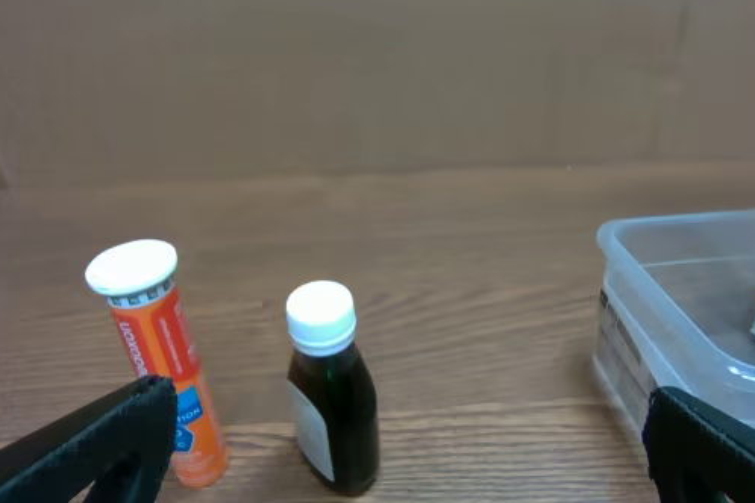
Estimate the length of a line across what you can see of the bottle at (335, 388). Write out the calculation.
True span ≈ 3.9 cm
Edges: (291, 393), (373, 384)
Span in pixels = √((373 - 291)² + (393 - 384)²) = 82 px
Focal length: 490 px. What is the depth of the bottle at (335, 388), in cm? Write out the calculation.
Distance from the camera = focal length · true span / span in pixels = 490 · 3.9 / 82 = 23.3 cm
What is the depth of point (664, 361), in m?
0.247
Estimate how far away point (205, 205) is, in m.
0.543
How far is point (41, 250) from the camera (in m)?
0.465
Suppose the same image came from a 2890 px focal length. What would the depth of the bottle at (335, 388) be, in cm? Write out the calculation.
Distance from the camera = focal length · true span / span in pixels = 2890 · 3.9 / 82 = 137.5 cm
